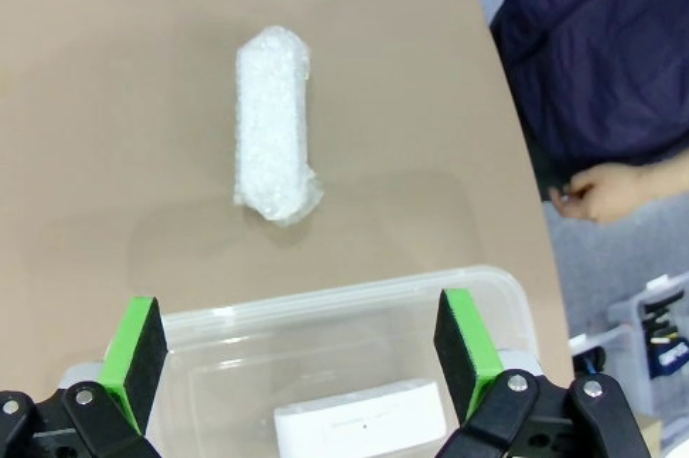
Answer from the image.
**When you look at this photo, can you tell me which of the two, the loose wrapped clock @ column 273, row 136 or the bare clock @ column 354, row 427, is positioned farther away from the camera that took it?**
The loose wrapped clock.

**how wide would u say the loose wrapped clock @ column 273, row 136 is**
6.0 cm.

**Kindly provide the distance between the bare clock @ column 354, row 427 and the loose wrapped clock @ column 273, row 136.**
24.3 cm.

